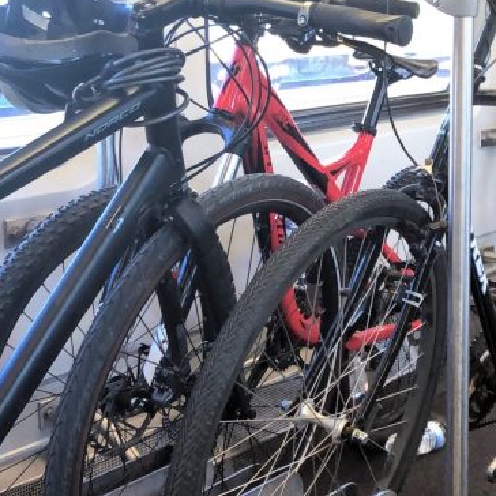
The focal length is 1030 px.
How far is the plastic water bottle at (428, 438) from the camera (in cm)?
273.7
